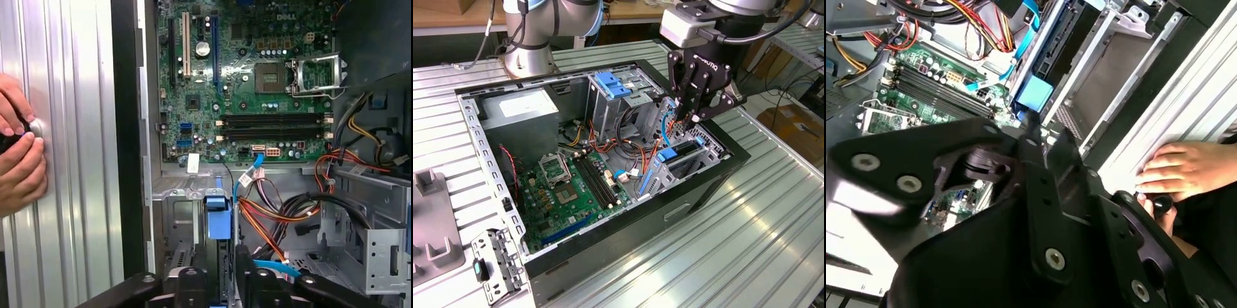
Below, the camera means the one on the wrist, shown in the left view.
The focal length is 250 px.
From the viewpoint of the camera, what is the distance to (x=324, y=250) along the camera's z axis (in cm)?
38.6

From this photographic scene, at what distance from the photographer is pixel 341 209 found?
326 mm

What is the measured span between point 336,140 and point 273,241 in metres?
0.165

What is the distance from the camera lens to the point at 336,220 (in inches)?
12.88

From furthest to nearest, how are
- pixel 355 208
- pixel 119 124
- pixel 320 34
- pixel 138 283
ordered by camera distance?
pixel 320 34, pixel 355 208, pixel 119 124, pixel 138 283

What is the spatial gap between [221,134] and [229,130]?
0.012 m

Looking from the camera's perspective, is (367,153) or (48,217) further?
(48,217)

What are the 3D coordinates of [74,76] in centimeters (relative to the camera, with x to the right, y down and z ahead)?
(-20.0, -12.4, 38.6)

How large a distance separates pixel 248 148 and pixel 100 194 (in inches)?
9.43

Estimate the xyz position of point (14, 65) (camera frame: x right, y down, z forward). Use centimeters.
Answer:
(-29.3, -14.1, 38.5)

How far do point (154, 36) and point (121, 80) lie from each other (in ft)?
0.593

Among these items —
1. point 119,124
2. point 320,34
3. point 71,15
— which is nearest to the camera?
point 119,124

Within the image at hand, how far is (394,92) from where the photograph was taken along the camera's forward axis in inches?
14.09

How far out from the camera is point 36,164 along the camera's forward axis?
1.205 feet

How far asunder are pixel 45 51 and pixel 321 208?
1.503 feet

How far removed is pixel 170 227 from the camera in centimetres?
39.3

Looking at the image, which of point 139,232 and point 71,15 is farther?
point 71,15

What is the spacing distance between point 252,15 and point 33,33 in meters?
0.328

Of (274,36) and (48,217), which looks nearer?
(274,36)

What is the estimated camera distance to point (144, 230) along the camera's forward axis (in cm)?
22.4

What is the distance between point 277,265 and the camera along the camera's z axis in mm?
275

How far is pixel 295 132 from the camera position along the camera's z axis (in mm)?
357

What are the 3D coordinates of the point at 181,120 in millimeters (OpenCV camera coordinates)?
(-36, -53, 365)
